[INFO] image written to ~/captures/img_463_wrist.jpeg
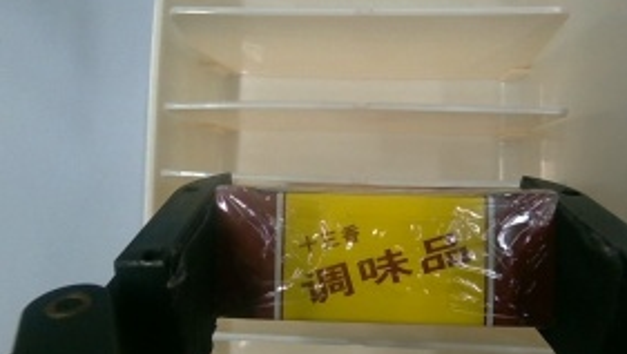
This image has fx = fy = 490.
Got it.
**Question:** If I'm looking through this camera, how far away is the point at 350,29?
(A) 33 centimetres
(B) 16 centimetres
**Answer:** B

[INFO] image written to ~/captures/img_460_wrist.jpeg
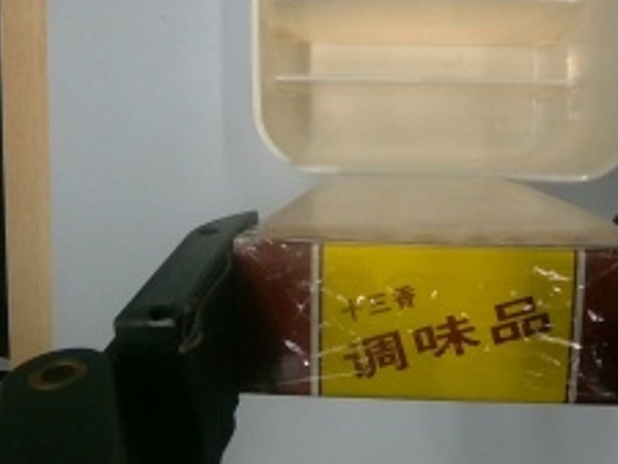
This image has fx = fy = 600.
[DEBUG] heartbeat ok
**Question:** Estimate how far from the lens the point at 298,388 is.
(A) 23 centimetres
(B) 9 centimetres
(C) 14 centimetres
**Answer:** B

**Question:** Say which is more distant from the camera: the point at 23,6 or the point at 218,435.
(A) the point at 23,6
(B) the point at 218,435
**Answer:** A

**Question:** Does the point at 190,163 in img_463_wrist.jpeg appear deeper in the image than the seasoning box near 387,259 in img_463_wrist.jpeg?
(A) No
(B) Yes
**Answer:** B

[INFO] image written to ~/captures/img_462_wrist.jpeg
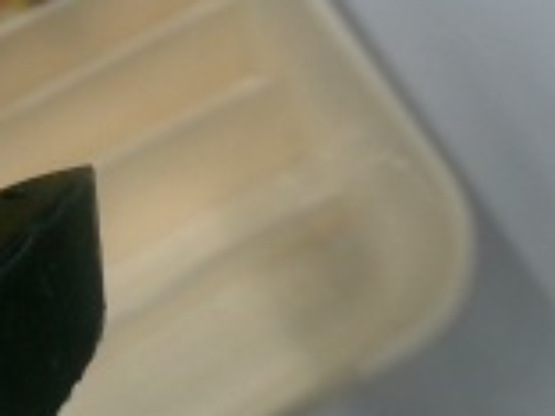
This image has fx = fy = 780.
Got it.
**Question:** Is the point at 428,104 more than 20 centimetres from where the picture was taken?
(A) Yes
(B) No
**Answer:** A

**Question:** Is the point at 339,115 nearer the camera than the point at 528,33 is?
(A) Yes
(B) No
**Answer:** A

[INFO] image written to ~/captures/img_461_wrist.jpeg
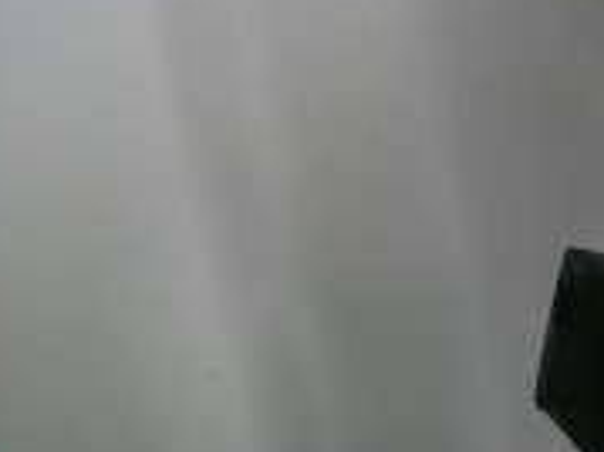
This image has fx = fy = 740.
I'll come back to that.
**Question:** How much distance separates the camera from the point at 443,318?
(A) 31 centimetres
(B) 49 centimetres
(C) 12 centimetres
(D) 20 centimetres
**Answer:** D

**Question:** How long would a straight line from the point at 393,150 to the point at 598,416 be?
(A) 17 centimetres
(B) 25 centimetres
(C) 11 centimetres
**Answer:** C

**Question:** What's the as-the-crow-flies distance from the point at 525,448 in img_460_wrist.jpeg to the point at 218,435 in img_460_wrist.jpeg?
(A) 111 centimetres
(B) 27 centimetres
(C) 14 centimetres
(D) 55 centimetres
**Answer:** B

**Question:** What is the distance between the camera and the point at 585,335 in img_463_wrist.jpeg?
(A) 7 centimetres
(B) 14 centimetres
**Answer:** A

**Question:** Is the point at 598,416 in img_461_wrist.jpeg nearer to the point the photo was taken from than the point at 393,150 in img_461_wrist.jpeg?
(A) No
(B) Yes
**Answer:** B

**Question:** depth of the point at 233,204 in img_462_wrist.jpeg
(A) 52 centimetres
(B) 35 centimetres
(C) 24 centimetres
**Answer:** C

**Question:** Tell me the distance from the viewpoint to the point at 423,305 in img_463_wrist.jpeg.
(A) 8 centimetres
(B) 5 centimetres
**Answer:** A

